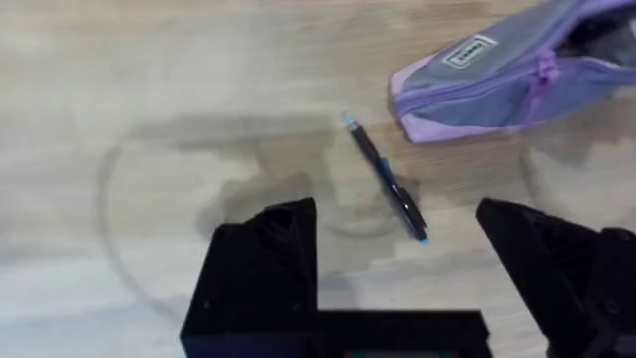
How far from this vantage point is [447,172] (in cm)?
36.1

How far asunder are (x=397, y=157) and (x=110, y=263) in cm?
27.4

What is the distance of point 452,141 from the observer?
0.359m

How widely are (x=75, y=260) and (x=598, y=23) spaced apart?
1.664ft

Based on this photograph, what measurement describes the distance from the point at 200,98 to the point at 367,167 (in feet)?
0.536

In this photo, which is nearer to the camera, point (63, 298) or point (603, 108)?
point (63, 298)

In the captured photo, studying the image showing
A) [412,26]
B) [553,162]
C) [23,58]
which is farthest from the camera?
[553,162]

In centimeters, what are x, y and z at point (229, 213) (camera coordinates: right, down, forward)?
(-7.7, 2.7, 32.4)

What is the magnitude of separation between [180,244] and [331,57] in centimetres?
21.6

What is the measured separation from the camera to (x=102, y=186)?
30.4 centimetres

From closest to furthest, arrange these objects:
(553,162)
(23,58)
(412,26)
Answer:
1. (23,58)
2. (412,26)
3. (553,162)

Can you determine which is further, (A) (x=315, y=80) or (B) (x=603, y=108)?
(B) (x=603, y=108)

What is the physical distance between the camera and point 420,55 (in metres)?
0.348

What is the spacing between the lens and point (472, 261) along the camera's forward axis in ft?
1.226

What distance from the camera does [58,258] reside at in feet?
0.991

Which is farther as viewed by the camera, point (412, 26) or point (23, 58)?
point (412, 26)

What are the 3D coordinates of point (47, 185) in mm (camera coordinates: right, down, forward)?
(-220, 2, 297)

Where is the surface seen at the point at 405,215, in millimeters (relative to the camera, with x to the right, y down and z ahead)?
(87, 31, 348)

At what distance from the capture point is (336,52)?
33.3 centimetres

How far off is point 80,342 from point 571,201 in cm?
49.8

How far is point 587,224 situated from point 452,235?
0.162m

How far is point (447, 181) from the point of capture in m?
0.361

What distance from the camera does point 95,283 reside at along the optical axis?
309 mm
